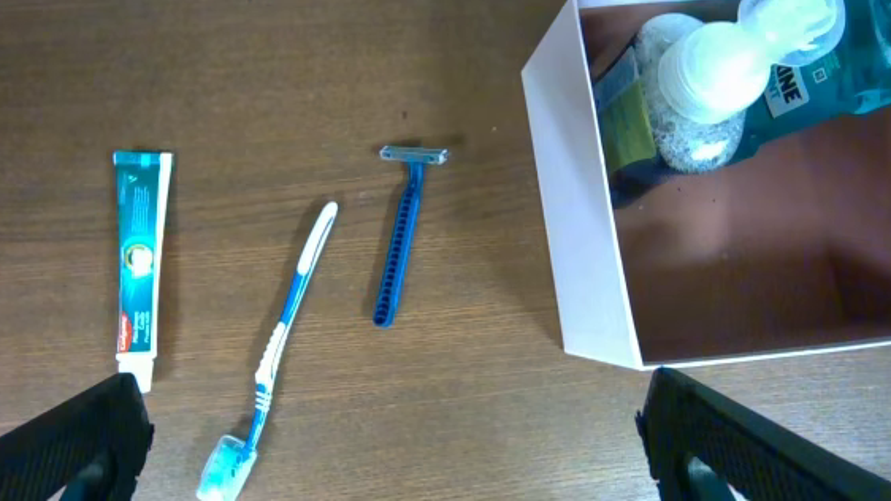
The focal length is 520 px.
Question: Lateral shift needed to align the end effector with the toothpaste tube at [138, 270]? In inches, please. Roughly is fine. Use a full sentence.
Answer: For the fingers to line up with the toothpaste tube at [138, 270], the hand should shift 6 inches left.

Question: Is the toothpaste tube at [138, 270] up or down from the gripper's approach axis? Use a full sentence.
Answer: For pointing at the toothpaste tube at [138, 270], the required vertical shift in the gripper's frame is down.

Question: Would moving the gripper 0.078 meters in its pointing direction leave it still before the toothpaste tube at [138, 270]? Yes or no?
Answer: Yes

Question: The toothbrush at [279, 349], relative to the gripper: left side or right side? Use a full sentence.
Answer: The side of the gripper that the toothbrush at [279, 349] is on is the left.

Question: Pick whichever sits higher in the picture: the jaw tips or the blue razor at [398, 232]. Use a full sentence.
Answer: In the picture, the blue razor at [398, 232] appears higher than the jaw tips.

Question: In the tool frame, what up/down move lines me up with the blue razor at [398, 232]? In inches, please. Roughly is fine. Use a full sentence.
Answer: In the gripper's own frame, the vertical correction needed to align with the blue razor at [398, 232] is 3 inches down.

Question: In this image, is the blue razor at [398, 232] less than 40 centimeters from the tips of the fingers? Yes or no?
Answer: Yes

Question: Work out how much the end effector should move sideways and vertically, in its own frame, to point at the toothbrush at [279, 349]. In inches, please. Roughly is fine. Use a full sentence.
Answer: To line the gripper up with the toothbrush at [279, 349] in its own frame, it should move 3 inches left and 5 inches down.

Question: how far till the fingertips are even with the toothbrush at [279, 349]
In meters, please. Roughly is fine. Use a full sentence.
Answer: Measured along the approach axis, the fingertips are short of the toothbrush at [279, 349] by 0.17 meters.

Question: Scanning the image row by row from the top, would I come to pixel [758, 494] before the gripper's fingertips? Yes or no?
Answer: No.

